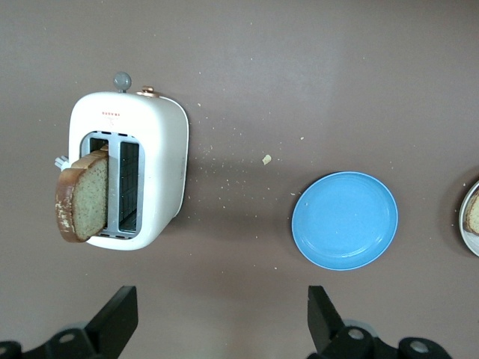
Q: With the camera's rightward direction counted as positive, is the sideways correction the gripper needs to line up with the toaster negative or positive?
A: Negative.
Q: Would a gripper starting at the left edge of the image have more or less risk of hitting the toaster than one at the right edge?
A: More.
